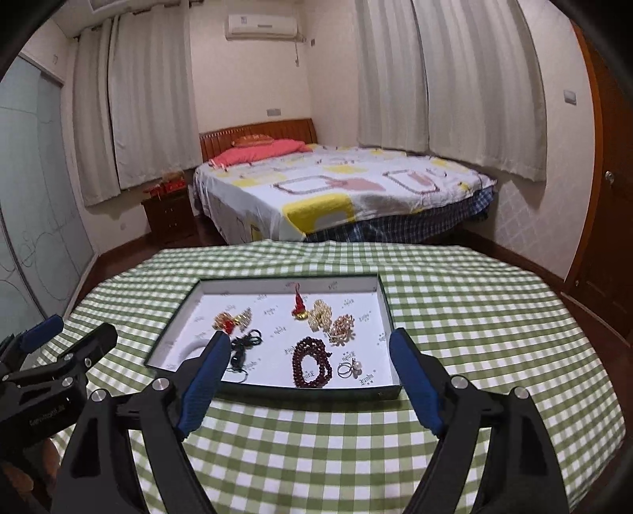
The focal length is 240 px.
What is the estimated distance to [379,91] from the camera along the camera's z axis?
4.996 ft

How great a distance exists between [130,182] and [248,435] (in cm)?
250.6

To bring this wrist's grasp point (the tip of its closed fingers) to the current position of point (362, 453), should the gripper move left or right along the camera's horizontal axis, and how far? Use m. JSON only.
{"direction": "right", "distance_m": 0.053}

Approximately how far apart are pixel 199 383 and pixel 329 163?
1392 mm

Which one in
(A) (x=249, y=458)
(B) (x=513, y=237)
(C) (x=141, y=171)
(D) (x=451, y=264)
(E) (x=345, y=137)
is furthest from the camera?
(E) (x=345, y=137)

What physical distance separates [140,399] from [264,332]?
289 millimetres

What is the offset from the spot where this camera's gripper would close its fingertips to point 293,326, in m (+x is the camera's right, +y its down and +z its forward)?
(-0.023, 0.046, 0.225)

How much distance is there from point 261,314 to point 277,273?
0.367 feet

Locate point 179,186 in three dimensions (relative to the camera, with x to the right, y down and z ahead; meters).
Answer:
(-1.204, -0.797, 1.933)

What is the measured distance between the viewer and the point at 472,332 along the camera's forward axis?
29.6 cm

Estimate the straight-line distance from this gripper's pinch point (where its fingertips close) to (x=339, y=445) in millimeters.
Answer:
161

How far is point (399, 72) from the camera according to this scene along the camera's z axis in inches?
50.65

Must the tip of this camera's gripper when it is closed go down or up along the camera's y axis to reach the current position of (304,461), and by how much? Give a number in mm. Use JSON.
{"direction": "down", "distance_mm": 153}

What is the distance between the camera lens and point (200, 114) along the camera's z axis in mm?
1972

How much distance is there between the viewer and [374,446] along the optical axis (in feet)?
0.633

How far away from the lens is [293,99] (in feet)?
7.877

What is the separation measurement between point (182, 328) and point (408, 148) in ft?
6.151

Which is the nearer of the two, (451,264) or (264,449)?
(264,449)

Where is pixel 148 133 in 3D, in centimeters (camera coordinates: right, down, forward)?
(-155.1, -134.9, 169.4)

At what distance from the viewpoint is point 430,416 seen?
6.9cm

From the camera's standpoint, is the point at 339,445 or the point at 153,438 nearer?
the point at 153,438

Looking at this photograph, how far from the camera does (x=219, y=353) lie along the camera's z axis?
104 millimetres

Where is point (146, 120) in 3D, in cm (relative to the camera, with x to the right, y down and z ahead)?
(-157.4, -146.5, 161.6)

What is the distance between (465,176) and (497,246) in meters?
0.591

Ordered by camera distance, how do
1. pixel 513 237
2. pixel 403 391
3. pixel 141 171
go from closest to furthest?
pixel 403 391 → pixel 513 237 → pixel 141 171

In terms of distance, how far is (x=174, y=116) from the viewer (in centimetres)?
175.6

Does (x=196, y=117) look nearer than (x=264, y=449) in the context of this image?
No
